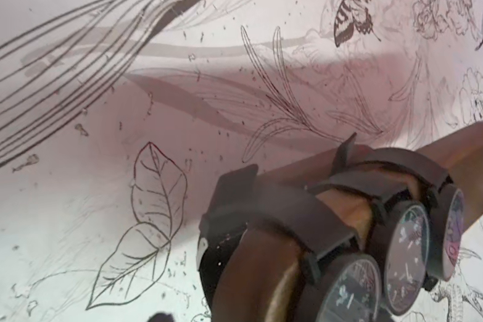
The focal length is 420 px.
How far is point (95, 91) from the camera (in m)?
0.176
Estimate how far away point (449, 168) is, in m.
0.213
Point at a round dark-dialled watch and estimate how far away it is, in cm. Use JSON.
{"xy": [400, 232], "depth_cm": 15.1}
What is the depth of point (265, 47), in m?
0.253
